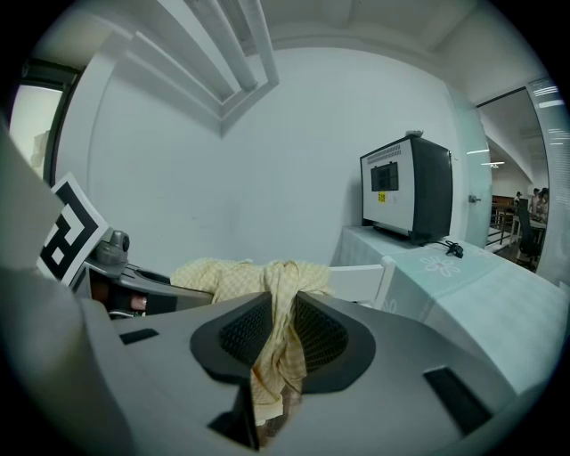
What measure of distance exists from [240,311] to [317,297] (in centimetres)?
5.4

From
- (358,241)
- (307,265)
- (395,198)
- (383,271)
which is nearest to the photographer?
(307,265)

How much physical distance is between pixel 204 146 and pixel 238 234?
746 mm

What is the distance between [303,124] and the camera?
876 millimetres

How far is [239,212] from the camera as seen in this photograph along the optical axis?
108.1cm

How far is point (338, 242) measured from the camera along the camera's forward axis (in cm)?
101.6

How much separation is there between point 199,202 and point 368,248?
101.4cm

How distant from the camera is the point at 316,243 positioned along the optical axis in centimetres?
104.5

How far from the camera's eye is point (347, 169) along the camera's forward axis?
90.3cm

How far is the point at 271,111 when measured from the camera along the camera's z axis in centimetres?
88.4

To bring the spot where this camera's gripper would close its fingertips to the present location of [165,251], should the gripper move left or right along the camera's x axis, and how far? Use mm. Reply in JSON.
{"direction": "left", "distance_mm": 574}

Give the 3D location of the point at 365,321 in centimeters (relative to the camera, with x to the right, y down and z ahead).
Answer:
(4.2, 4.9, 5.5)

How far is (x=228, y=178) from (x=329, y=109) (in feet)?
3.241

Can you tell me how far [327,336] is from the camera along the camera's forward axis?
64 millimetres

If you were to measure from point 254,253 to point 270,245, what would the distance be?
0.166m

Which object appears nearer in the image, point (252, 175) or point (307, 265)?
point (307, 265)

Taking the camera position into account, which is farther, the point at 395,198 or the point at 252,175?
the point at 252,175

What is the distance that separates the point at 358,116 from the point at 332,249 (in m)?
1.096

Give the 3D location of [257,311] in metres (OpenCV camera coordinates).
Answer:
(-0.019, 0.059, 0.084)

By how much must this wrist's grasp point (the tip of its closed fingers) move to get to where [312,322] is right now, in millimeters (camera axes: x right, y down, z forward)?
(26, 13, -26)

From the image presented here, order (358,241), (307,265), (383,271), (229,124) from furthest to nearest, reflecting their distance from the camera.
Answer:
(229,124), (358,241), (383,271), (307,265)

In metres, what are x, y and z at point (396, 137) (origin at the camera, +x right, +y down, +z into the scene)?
(0.909, -0.724, 0.777)

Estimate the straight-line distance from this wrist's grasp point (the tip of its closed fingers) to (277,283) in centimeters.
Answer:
0.5

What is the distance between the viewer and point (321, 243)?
1040mm

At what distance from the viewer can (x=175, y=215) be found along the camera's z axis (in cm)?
60.2

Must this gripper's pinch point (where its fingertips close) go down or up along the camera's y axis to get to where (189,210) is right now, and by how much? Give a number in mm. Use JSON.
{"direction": "up", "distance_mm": 149}
